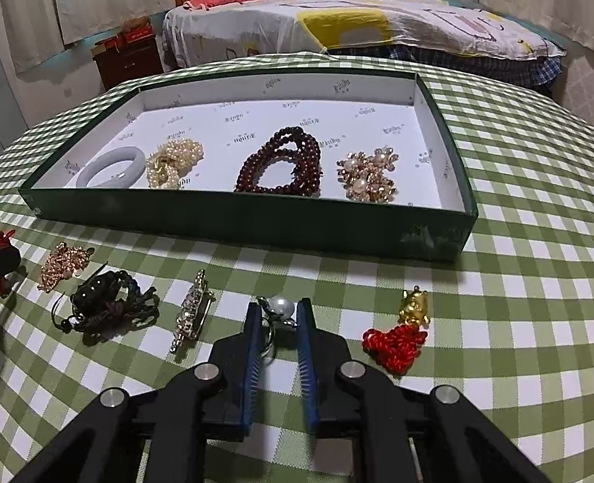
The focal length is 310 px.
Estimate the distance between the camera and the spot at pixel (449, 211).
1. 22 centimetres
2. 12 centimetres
2
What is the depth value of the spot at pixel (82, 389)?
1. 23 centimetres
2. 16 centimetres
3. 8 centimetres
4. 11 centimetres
4
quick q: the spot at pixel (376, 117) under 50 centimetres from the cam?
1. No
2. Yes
2
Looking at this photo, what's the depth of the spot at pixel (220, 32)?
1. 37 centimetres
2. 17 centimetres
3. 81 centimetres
3
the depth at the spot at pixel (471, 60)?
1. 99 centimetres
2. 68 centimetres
2
